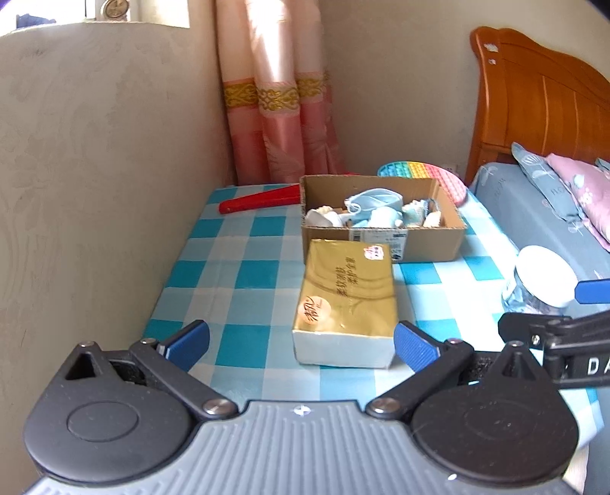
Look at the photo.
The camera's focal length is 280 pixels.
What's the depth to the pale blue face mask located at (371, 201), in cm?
Approx. 40.1 centimeters
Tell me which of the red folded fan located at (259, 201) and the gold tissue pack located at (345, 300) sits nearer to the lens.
The gold tissue pack
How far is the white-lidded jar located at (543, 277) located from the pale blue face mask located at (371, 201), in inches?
Approx. 10.4 inches
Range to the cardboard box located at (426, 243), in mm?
Approx. 355 millimeters
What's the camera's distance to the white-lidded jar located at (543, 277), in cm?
Approx. 24.5 centimeters
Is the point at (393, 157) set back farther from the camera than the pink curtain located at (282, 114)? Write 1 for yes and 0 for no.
1
